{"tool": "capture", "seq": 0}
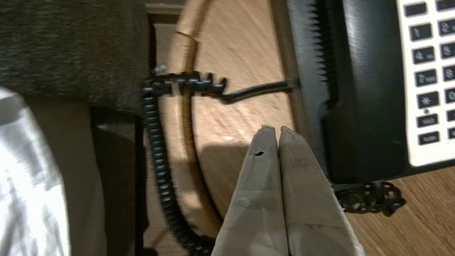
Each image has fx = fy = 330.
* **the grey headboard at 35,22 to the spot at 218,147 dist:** 21.4 centimetres
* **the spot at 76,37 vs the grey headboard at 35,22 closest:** The grey headboard at 35,22
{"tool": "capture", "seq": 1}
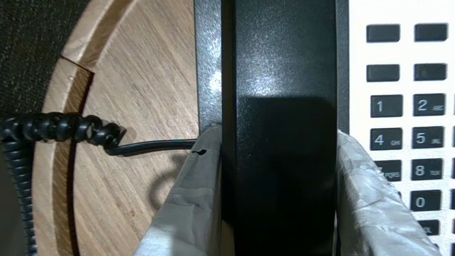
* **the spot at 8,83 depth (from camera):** 35.9 centimetres
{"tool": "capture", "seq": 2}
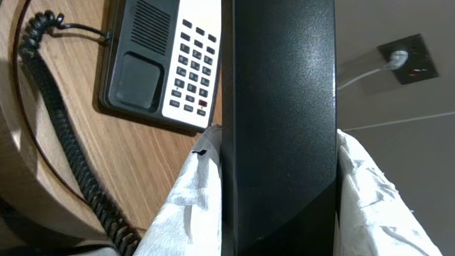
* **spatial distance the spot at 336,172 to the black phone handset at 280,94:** 3.5 centimetres
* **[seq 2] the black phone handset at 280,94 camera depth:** 11.3 centimetres
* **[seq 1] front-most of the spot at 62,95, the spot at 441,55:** The spot at 441,55
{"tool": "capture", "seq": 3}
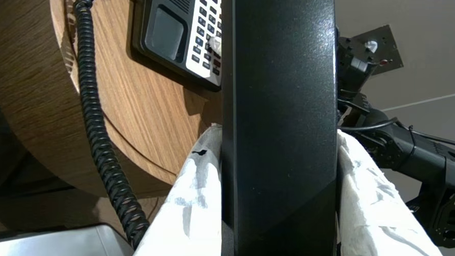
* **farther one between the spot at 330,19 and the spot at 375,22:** The spot at 375,22
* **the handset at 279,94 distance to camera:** 9.4 centimetres
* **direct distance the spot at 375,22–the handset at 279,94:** 81.9 centimetres
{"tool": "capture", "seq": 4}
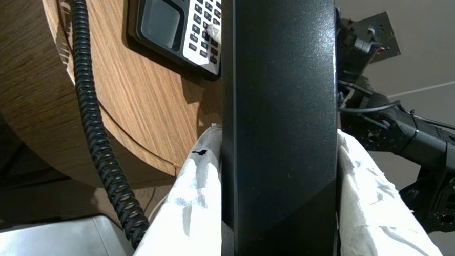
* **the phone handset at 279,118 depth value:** 9.4 centimetres
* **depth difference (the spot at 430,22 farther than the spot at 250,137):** 70.0 centimetres
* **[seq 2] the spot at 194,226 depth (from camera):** 8.8 centimetres
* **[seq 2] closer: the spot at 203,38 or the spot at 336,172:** The spot at 336,172
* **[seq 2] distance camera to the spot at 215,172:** 11.1 centimetres
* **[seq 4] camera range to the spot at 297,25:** 9.4 centimetres
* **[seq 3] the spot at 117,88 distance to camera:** 37.0 centimetres
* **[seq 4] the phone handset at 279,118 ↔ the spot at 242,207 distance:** 2.7 centimetres
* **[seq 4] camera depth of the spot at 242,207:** 9.3 centimetres
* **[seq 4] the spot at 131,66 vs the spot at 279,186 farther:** The spot at 131,66
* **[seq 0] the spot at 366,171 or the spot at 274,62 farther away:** The spot at 274,62
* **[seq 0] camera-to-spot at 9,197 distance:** 27.7 centimetres
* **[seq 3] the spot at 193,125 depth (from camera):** 46.0 centimetres
